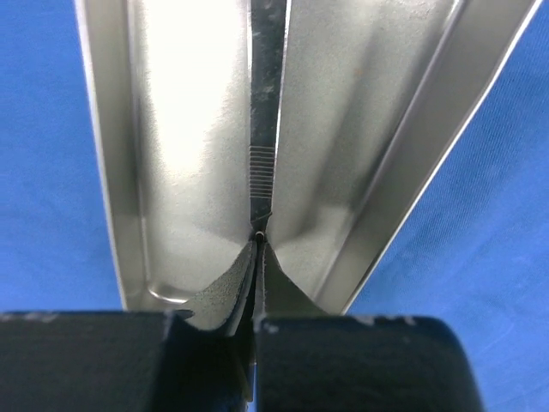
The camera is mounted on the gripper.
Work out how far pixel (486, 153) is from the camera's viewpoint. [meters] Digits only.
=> 0.116
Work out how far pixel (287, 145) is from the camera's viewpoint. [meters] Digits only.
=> 0.117
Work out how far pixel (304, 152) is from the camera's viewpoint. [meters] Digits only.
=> 0.118
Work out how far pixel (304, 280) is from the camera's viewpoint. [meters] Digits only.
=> 0.166
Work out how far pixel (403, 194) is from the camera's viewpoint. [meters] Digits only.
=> 0.107
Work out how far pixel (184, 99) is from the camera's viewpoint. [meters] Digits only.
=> 0.106
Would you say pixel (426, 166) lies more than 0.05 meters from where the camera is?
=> yes
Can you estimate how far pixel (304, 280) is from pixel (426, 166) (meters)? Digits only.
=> 0.089
